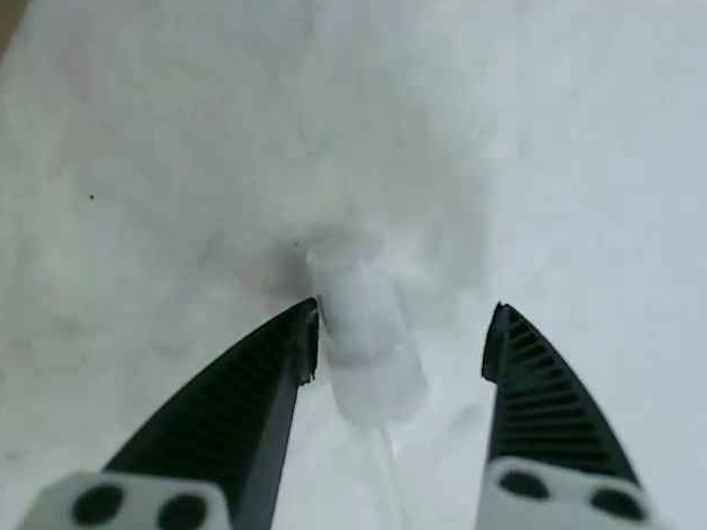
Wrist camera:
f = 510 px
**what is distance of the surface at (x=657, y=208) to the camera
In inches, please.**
The surface at (x=657, y=208) sits about 5.4 inches away.

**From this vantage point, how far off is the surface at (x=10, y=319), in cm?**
Depth: 12.9 centimeters.

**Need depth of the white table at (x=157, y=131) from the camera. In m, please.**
I'd estimate 0.118 meters.

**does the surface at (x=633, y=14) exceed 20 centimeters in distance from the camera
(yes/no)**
No

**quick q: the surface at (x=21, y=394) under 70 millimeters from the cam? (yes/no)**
No

